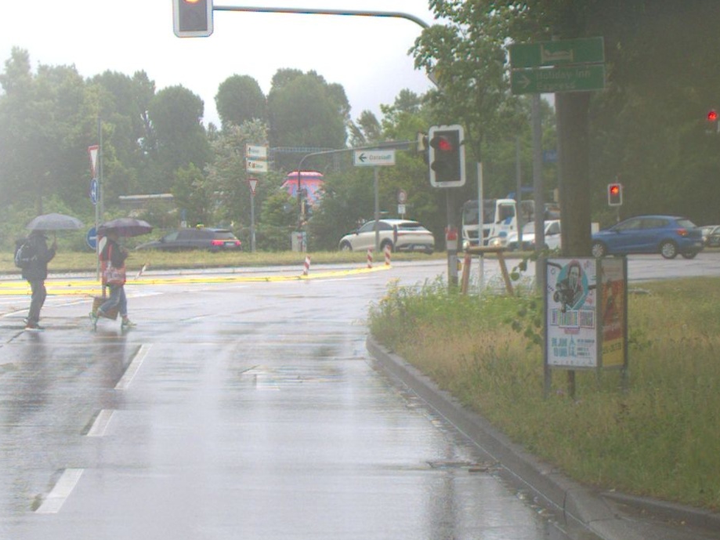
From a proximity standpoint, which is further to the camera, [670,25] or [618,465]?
[670,25]

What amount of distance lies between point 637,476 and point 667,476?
400 mm

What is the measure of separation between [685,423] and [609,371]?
375 centimetres

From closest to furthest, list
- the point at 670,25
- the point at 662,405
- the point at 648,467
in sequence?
the point at 648,467
the point at 662,405
the point at 670,25

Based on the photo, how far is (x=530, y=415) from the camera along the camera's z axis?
67.1ft

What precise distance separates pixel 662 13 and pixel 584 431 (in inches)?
349

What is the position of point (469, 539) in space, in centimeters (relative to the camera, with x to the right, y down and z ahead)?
(175, 427, 4290)

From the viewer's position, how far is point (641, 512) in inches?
590

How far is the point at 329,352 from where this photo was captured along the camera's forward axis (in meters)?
65.0

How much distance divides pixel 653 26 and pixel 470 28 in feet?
39.5

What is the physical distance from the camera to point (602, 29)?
2556 centimetres

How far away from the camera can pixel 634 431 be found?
1723cm

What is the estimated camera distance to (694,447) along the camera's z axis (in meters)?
15.6

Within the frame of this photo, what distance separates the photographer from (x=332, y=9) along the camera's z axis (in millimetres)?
43083

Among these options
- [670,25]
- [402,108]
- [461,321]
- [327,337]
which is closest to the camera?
[670,25]

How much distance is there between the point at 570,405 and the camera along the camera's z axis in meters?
20.2

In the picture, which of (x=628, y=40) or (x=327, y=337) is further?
(x=327, y=337)

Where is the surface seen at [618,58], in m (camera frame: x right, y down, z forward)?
(2.04, -1.66, 21.39)

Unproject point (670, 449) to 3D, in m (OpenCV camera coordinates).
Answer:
(1.81, 1.04, 15.76)

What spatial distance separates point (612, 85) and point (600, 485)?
243 inches

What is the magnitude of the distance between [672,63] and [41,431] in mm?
18187

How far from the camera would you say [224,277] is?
206 feet

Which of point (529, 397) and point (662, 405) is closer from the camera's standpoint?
point (662, 405)
